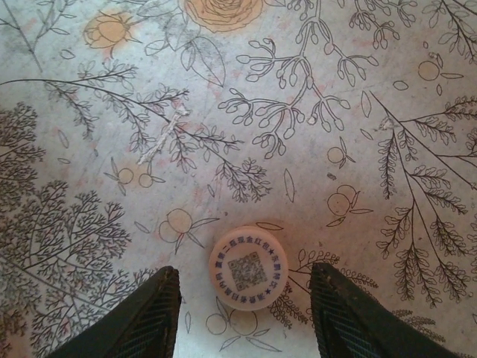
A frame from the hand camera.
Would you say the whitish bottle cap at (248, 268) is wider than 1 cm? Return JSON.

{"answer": true}

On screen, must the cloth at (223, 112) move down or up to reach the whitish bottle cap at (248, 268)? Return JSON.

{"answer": "down"}

